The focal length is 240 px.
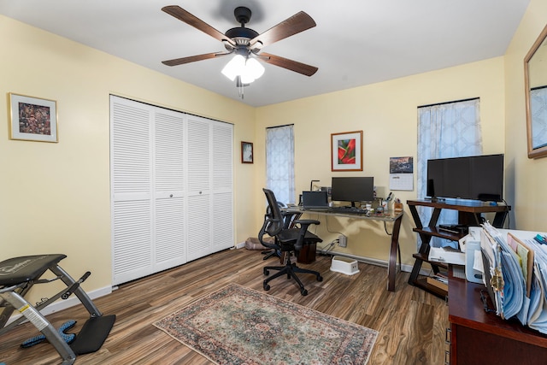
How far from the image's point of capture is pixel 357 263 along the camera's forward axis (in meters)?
3.24

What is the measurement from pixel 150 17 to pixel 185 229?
8.23 feet

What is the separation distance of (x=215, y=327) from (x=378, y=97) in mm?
3360

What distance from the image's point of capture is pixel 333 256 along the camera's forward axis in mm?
3291

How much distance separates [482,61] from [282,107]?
2679 millimetres

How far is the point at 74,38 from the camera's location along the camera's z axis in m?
2.27

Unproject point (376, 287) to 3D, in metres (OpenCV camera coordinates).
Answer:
(1.16, 1.18, 2.66)

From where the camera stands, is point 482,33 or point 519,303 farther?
point 482,33

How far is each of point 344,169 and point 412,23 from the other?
6.48 ft

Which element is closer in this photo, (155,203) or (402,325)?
(402,325)

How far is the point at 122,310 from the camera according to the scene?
2.23 metres

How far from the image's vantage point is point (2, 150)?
6.43 feet

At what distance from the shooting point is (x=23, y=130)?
205 centimetres

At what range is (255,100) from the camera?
4094mm

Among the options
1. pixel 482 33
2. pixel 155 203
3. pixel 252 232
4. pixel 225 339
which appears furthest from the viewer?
pixel 252 232

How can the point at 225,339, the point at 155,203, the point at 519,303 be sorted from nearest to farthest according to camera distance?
the point at 519,303 → the point at 225,339 → the point at 155,203

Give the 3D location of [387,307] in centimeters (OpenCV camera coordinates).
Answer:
(109, 119, 226)

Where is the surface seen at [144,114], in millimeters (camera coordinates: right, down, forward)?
(-1588, -834, 2914)

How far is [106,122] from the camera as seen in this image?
2562 millimetres

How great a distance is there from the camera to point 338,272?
308 centimetres

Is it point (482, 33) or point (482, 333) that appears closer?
point (482, 333)

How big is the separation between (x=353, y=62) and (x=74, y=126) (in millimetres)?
3033

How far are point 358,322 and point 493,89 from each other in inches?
113
